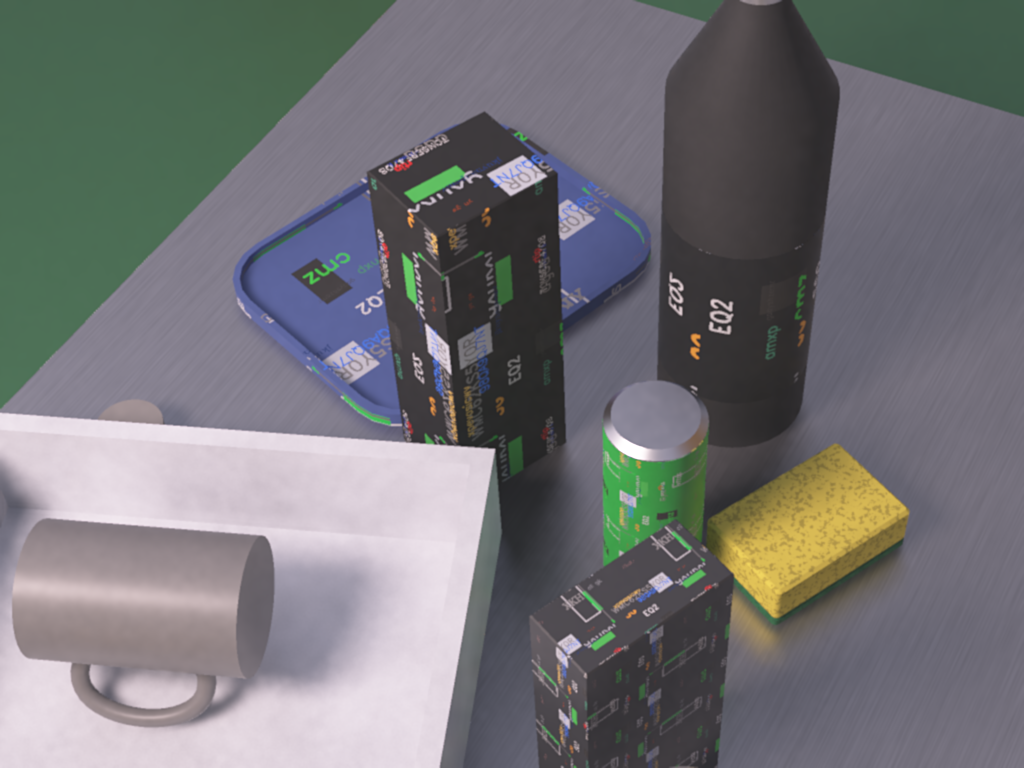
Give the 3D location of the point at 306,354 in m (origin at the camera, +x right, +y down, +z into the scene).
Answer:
(-0.127, -0.018, 1.083)

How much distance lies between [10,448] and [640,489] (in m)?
0.36

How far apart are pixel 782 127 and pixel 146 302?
466mm

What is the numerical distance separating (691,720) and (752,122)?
11.40 inches

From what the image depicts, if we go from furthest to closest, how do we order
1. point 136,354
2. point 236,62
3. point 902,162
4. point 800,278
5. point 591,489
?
point 236,62, point 902,162, point 136,354, point 591,489, point 800,278

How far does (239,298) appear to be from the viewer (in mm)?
1120

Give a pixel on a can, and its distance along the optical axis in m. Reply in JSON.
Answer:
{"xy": [652, 463], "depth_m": 0.865}

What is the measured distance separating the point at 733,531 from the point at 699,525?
0.115ft

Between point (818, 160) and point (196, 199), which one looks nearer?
point (818, 160)

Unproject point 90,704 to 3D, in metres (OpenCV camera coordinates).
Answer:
(-0.220, 0.167, 0.918)

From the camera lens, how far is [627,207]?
3.798 feet

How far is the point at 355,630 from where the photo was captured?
95.7cm

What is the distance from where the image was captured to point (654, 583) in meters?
0.77

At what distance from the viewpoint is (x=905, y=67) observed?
226.7 cm

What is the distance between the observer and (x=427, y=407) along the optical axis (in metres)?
0.98

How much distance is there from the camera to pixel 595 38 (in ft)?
4.25

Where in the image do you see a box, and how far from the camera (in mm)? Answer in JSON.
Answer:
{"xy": [474, 292], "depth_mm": 898}

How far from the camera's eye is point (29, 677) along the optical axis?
3.104 feet

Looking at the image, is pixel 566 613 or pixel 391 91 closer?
pixel 566 613
